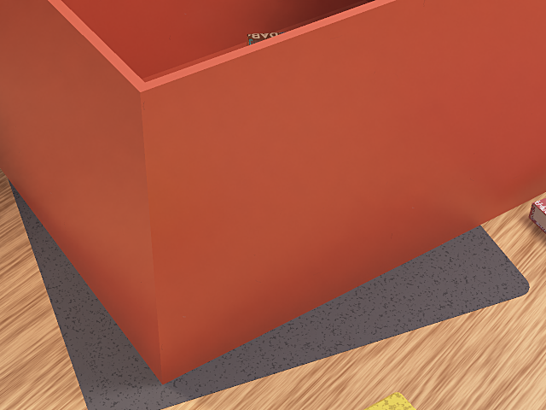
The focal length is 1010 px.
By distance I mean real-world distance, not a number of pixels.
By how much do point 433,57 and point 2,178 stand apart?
13.95 inches

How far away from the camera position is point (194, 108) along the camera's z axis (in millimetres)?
502

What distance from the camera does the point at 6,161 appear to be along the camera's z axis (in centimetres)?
74.9

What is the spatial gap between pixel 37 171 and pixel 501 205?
1.094 feet

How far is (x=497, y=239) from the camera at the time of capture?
28.67 inches

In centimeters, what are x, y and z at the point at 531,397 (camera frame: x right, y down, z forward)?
(15.9, 11.8, 62.3)

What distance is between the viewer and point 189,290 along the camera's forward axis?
0.584 meters

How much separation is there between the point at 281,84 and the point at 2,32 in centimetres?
20.7

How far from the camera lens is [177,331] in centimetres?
59.9

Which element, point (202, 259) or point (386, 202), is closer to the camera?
point (202, 259)

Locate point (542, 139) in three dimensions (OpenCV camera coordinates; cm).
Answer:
(19.1, -4.6, 72.0)

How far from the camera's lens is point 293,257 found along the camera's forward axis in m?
0.625

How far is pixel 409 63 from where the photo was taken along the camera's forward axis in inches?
22.92

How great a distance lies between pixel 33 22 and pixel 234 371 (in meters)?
0.244

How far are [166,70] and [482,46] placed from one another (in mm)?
340

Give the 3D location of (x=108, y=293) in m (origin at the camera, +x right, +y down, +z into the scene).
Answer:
(-0.106, 0.057, 0.647)

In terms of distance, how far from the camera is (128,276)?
598 mm

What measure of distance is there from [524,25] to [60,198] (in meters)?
0.317

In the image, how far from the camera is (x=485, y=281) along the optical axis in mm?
696
